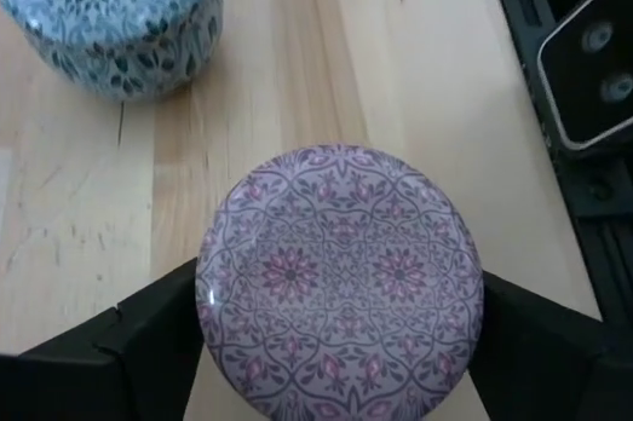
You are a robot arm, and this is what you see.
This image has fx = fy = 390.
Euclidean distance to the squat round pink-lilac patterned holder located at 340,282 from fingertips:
0.03 m
